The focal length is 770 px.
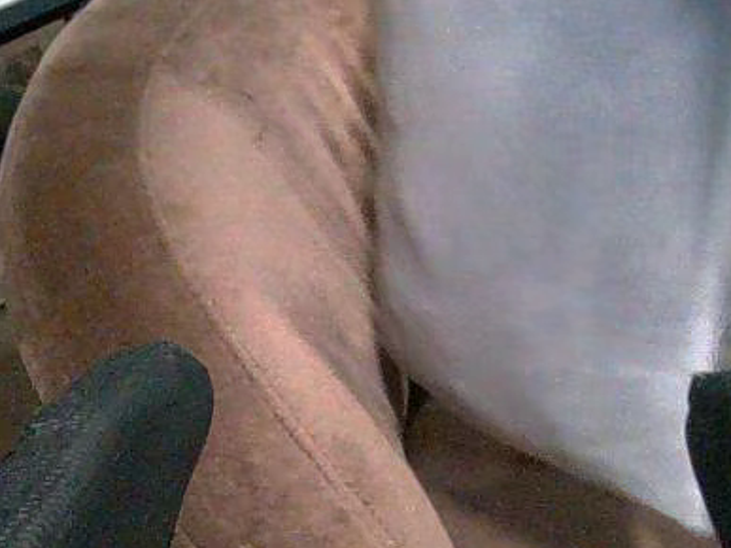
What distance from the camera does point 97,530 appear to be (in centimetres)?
6.7

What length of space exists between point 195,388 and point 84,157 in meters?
0.367

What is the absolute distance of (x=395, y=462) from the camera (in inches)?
15.94

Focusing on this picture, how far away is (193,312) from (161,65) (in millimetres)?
194

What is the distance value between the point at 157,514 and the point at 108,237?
13.07 inches

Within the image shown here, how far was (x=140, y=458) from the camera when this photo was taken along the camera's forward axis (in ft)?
0.252

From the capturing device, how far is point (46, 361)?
1.215 ft

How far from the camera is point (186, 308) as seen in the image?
371 mm

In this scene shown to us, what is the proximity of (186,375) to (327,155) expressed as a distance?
0.464 m

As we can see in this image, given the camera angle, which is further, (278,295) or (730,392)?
(278,295)

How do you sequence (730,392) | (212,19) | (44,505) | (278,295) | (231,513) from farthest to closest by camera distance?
(212,19)
(278,295)
(231,513)
(730,392)
(44,505)

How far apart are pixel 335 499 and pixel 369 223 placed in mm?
260

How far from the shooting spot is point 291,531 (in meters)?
0.335

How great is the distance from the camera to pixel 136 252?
0.386 meters

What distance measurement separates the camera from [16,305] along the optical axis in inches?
15.35

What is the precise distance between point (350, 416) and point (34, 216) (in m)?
0.196

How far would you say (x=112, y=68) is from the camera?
47.9 centimetres

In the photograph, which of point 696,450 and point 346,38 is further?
point 346,38

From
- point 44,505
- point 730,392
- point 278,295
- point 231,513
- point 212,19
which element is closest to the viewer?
point 44,505

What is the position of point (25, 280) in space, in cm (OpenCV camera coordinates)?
(-17.1, 0.4, 39.0)

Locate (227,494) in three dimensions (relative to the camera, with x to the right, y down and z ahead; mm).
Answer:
(-60, 97, 333)

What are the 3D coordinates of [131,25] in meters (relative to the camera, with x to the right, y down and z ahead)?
(-0.150, -0.158, 0.507)

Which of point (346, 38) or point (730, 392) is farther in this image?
point (346, 38)
